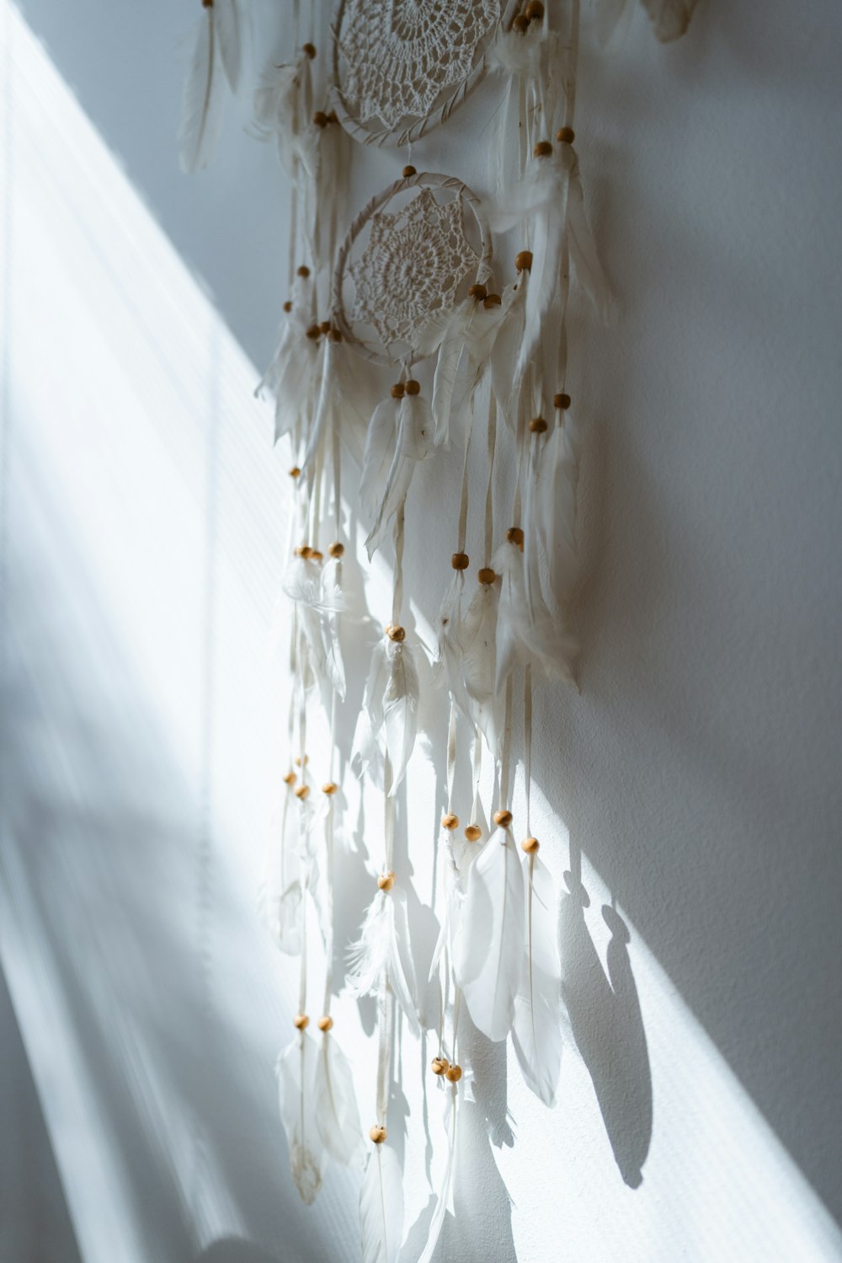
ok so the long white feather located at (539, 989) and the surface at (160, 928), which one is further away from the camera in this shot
the surface at (160, 928)
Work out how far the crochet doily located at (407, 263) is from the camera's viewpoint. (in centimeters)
78.1 cm
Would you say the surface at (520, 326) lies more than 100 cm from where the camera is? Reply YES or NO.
NO
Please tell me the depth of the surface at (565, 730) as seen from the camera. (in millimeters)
719 mm
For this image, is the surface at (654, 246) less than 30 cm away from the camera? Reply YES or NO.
NO
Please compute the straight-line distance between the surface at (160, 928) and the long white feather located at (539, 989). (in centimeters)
35.8 cm
